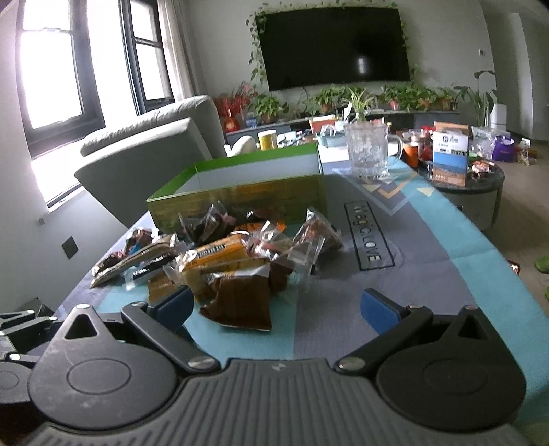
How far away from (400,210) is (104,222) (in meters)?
1.518

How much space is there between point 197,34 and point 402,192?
3000mm

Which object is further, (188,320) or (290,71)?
(290,71)

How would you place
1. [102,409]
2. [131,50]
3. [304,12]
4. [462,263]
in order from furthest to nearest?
[304,12]
[131,50]
[462,263]
[102,409]

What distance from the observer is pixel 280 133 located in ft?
8.330

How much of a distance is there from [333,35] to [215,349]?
9.645ft

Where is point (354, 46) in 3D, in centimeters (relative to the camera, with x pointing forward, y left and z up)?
(213.4, -82.7, 195.3)

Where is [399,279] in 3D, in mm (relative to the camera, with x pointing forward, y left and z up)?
(225, -119, -50)

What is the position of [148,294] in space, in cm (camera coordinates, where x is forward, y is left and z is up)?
(27.1, 15.4, -7.9)

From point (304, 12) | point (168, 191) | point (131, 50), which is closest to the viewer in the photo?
point (168, 191)

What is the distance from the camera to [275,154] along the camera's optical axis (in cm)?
51.7

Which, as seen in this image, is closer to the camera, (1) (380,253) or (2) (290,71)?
(1) (380,253)

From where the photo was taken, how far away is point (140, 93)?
171.6cm

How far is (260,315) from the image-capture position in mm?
210

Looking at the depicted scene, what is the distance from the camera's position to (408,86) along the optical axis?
2.283m

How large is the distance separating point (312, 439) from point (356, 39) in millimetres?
3031

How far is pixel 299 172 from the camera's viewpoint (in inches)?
20.89

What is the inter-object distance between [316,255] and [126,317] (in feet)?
0.602

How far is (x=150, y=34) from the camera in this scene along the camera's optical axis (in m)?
1.794

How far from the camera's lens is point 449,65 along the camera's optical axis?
2065mm

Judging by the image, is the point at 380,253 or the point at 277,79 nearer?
the point at 380,253

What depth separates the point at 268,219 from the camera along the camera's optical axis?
0.332m

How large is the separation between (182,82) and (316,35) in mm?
1477
